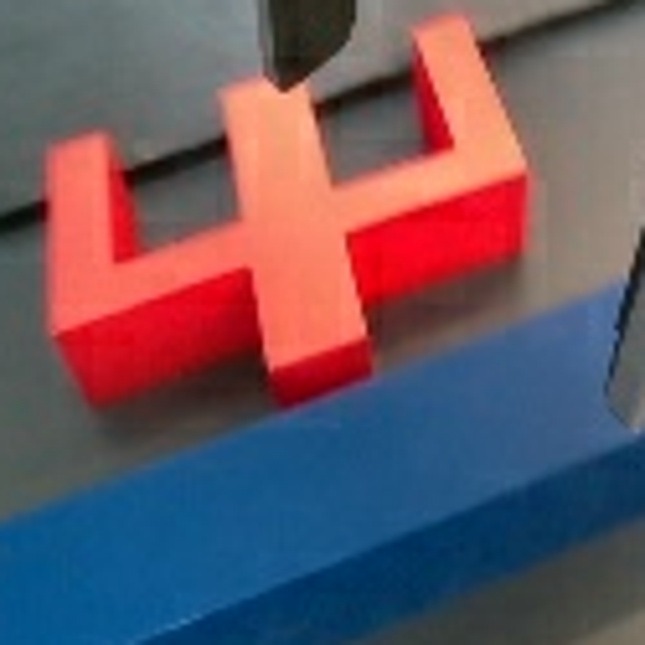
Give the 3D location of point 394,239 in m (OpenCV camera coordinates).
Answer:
(0.024, -0.020, 0.265)

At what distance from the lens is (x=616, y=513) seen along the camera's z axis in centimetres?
22.2

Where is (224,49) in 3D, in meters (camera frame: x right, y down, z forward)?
(-0.037, -0.080, 0.322)

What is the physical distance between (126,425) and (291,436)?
0.262 feet

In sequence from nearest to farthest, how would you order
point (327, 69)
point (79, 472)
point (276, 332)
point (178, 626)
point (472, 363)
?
point (178, 626) < point (472, 363) < point (276, 332) < point (79, 472) < point (327, 69)

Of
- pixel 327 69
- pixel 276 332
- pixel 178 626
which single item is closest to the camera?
pixel 178 626

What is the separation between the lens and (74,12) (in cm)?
31.7

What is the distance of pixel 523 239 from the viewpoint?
0.28 meters

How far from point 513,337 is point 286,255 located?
76mm

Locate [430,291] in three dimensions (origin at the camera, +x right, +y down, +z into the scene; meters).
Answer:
(0.038, -0.008, 0.279)

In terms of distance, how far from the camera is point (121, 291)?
261 millimetres

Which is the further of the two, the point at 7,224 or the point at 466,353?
the point at 7,224

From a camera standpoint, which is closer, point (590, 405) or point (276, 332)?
point (590, 405)

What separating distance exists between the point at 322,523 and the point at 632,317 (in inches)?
3.89

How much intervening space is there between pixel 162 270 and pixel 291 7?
121mm

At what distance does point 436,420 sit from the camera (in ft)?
0.69

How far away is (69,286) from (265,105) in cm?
8.2

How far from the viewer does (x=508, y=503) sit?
20.1 cm

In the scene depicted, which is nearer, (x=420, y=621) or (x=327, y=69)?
(x=420, y=621)

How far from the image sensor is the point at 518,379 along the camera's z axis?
21.3 centimetres

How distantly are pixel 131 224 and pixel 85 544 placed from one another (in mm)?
123

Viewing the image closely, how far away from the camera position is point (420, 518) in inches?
7.83

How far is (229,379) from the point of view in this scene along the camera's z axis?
0.904ft
